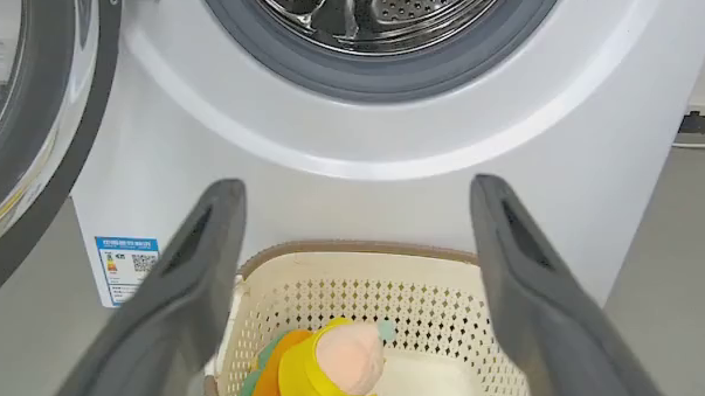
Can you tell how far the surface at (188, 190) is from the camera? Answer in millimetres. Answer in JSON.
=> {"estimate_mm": 588}
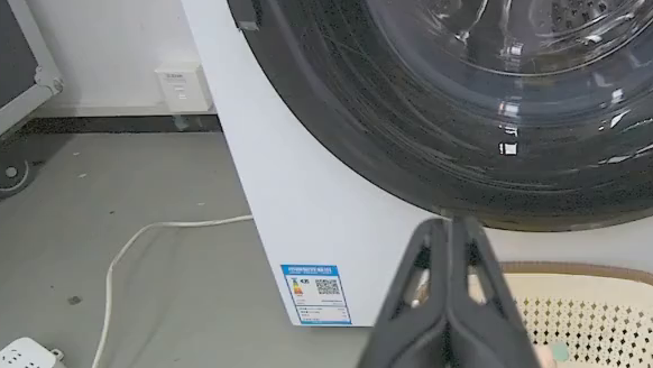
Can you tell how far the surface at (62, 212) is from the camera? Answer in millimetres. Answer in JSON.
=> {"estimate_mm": 1161}
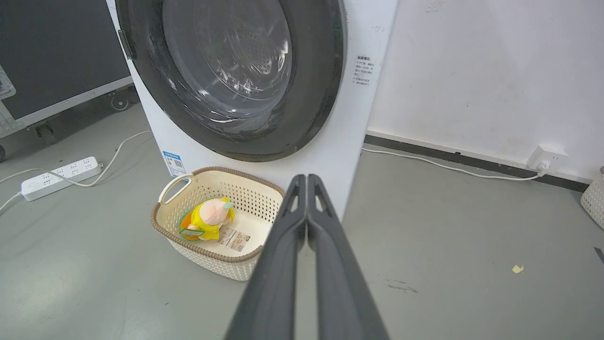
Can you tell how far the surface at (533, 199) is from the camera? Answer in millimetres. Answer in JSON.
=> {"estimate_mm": 828}
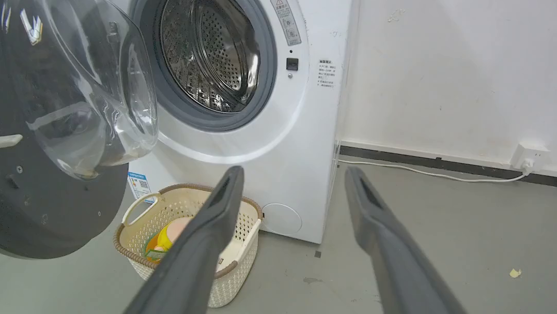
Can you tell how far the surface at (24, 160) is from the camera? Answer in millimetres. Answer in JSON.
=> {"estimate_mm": 261}
